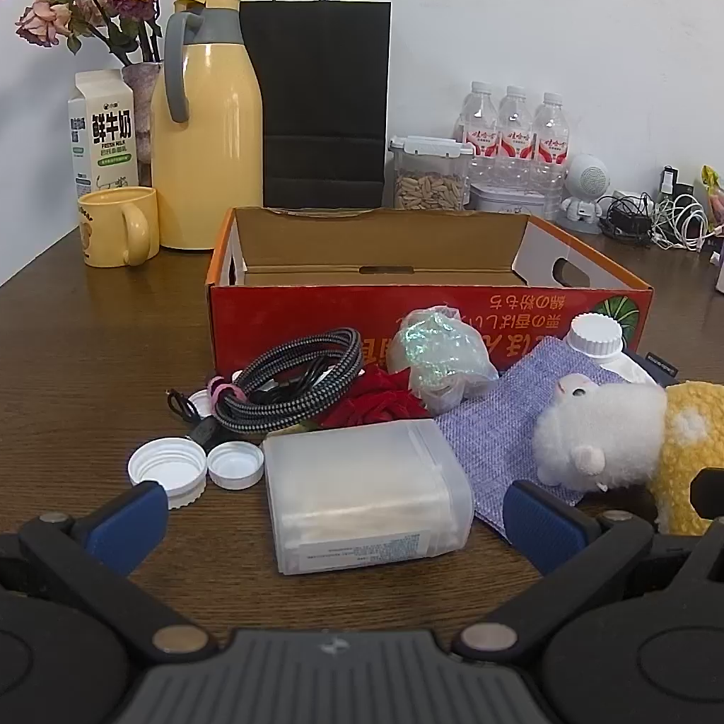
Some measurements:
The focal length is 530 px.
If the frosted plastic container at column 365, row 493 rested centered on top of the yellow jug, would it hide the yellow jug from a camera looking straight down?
No

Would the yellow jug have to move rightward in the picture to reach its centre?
Yes

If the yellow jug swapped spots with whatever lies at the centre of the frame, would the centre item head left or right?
Left

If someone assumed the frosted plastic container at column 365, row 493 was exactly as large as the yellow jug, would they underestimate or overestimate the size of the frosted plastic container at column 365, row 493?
Overestimate

